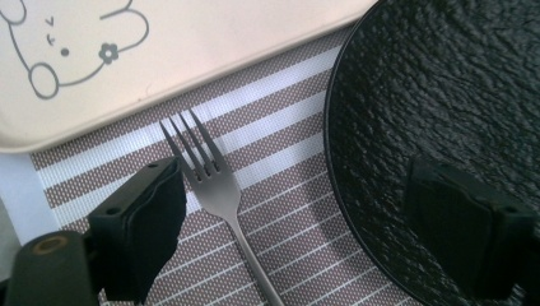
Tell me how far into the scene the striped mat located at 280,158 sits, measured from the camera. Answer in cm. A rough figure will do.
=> The camera is 17 cm from the striped mat located at 280,158.
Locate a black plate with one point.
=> 447,96
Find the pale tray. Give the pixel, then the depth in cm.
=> 210,43, 17 cm
